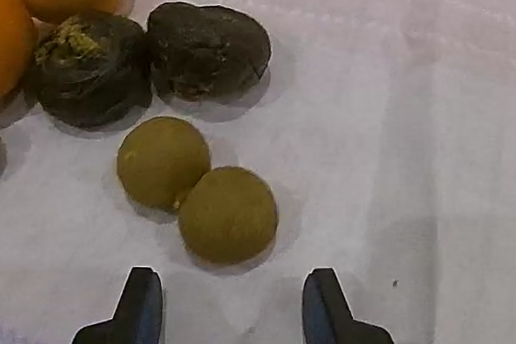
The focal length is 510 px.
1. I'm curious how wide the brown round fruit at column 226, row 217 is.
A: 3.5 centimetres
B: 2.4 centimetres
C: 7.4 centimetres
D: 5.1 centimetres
B
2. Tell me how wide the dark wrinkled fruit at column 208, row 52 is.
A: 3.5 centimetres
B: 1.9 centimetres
A
